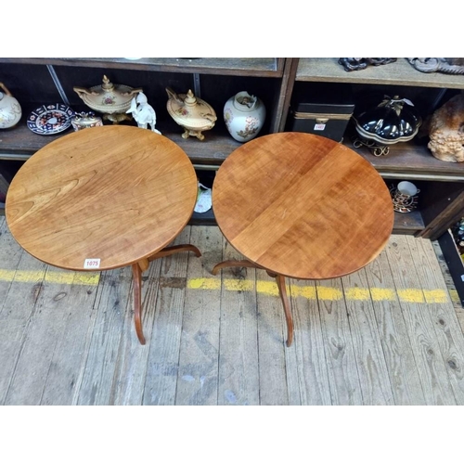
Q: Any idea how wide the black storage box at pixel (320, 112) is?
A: Approx. 0.7 ft
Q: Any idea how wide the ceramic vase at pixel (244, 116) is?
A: Approx. 0.5 ft
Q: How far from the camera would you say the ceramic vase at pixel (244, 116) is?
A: Approx. 5.6 ft
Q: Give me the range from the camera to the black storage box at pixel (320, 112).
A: Approx. 5.3 ft
